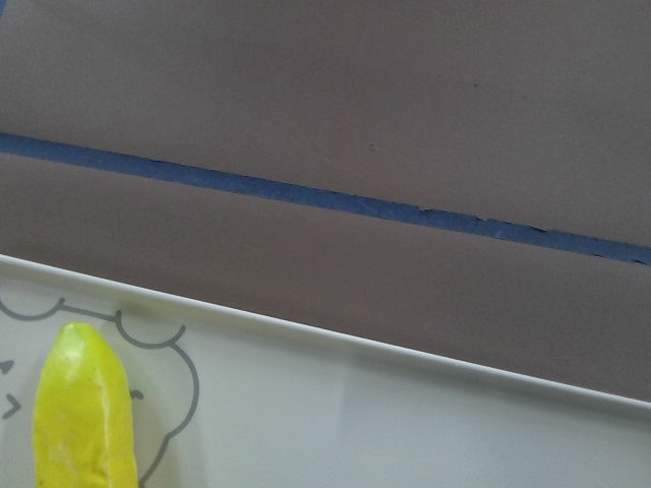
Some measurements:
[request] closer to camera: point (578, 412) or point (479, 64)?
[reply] point (578, 412)
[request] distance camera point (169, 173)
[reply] 0.233 m
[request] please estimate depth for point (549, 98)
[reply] 0.266 m
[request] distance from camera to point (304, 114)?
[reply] 0.248 m
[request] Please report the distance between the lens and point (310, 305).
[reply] 0.224 m
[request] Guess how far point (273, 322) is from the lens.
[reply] 0.214 m
